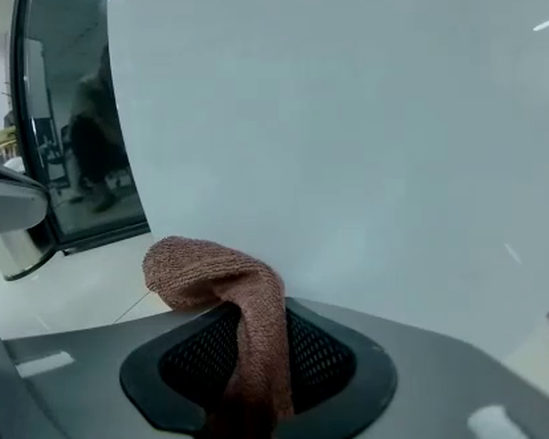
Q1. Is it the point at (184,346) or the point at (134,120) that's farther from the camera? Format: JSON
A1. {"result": "point at (134,120)"}

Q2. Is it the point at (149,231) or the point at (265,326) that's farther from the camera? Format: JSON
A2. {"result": "point at (149,231)"}

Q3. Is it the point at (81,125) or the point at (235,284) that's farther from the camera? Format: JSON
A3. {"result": "point at (81,125)"}

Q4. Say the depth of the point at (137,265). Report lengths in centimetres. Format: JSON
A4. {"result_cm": 43.0}

